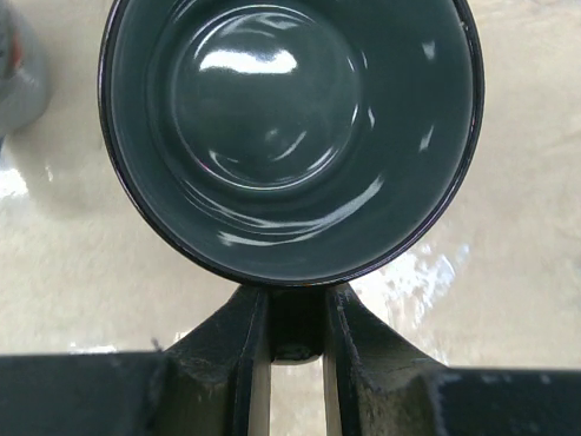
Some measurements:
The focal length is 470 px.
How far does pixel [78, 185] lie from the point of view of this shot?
Around 21.8 cm
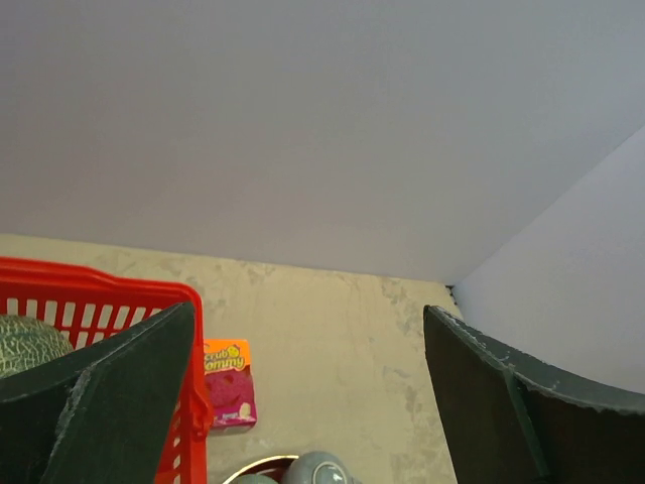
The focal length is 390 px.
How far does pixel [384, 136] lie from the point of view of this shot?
Around 66.9 cm
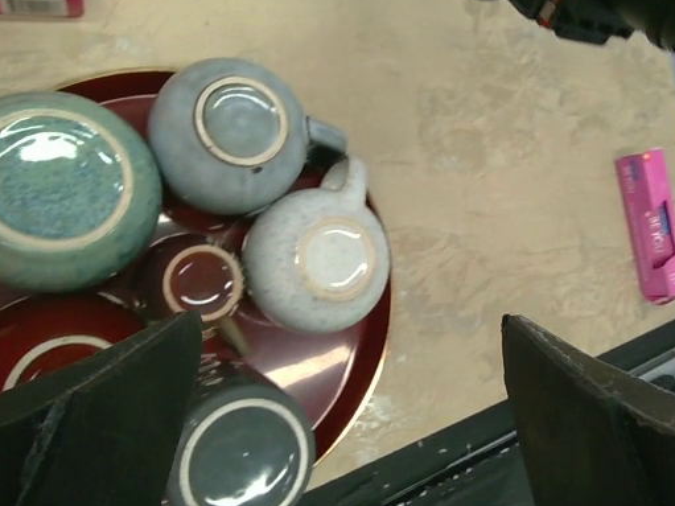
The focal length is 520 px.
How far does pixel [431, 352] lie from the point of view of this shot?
Around 44.4 cm
